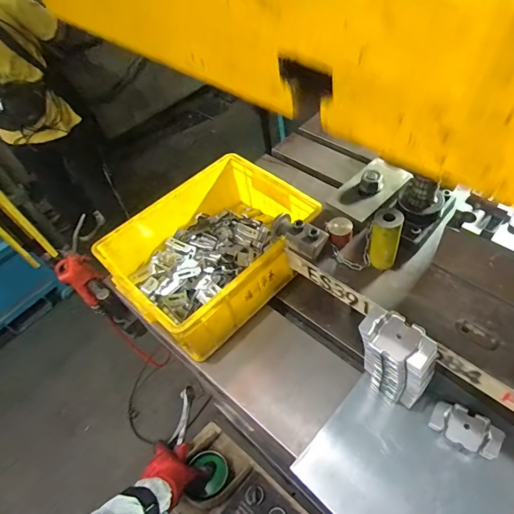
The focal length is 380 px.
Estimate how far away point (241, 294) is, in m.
0.649
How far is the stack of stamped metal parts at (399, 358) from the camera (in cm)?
52.0
